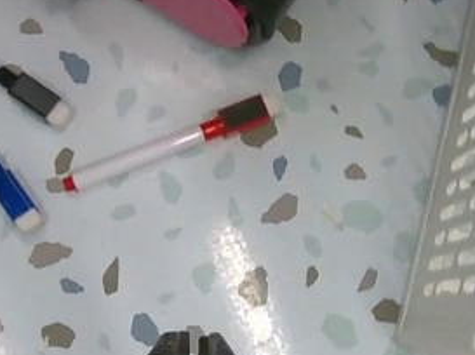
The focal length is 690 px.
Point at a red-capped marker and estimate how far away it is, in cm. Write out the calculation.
Location: (247, 115)
Opposite edges: (63, 185), (277, 103)
Span in pixels = √((277 − 63)² + (185 − 103)²) = 229 px
Physical span ≈ 11.4 cm
Depth = focal length × physical span / span in pixels = 690 × 11.4 / 229 = 34.3 cm
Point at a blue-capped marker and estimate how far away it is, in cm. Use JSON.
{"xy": [4, 185], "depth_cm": 32.1}
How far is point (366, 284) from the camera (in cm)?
33.8
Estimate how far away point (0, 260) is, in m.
0.330
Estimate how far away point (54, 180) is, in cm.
33.4
